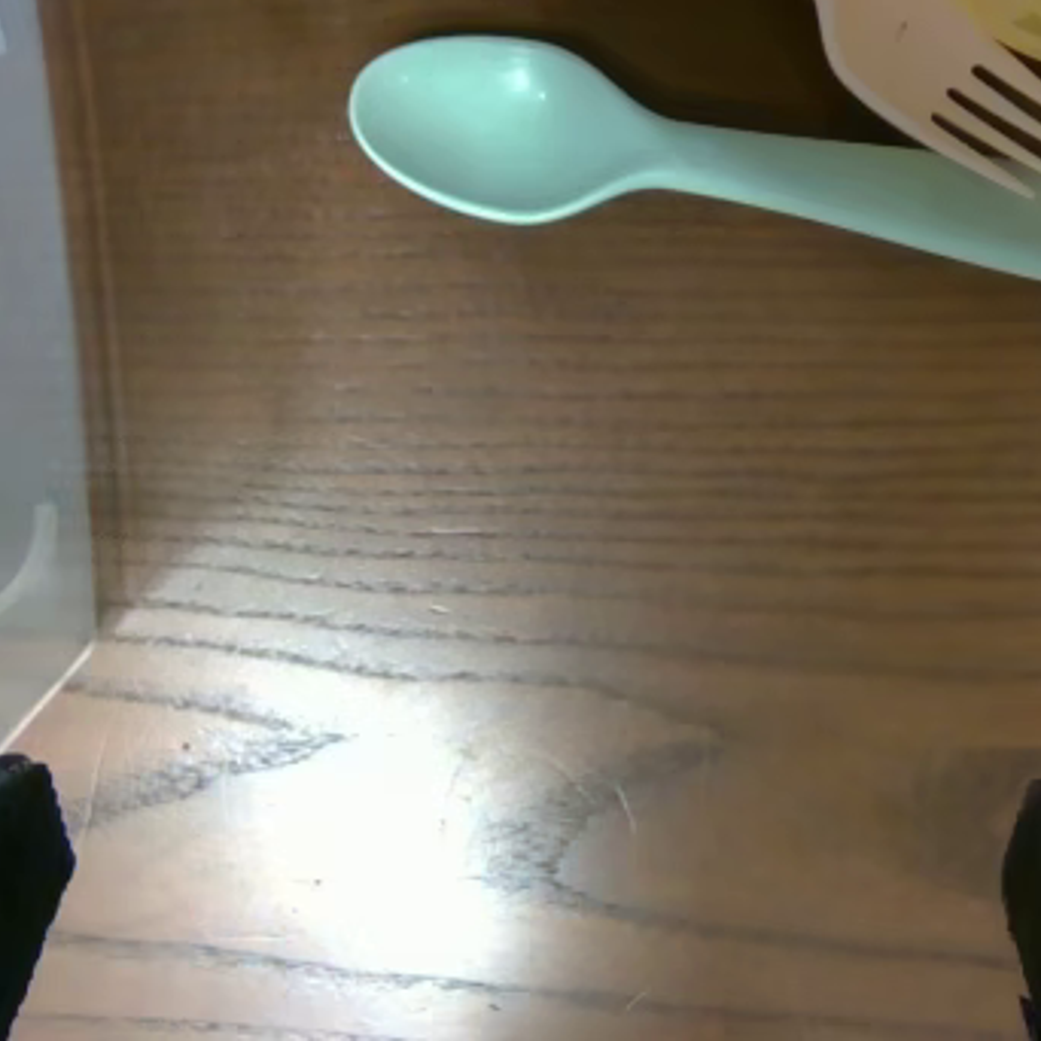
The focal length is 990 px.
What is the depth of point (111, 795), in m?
0.23
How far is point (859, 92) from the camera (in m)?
0.18
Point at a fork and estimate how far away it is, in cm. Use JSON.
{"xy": [911, 53], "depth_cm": 18.4}
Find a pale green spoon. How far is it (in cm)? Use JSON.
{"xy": [491, 117], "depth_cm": 18.4}
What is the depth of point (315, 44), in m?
0.19
